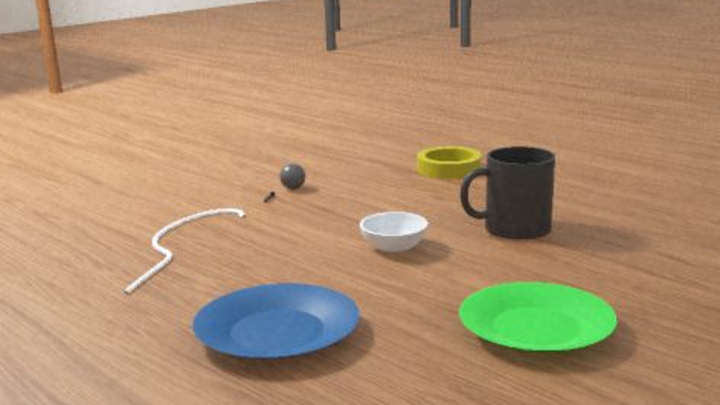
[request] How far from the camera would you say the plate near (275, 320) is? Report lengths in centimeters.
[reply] 90.5 centimetres
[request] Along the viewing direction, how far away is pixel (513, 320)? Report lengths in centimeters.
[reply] 88.8 centimetres
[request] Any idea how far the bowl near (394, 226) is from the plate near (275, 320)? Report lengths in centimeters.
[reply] 27.1 centimetres
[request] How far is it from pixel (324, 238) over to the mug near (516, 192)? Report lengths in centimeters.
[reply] 24.9 centimetres
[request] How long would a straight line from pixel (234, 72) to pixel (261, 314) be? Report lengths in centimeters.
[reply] 142.6 centimetres
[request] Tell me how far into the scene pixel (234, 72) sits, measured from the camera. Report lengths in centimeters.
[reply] 225.7 centimetres
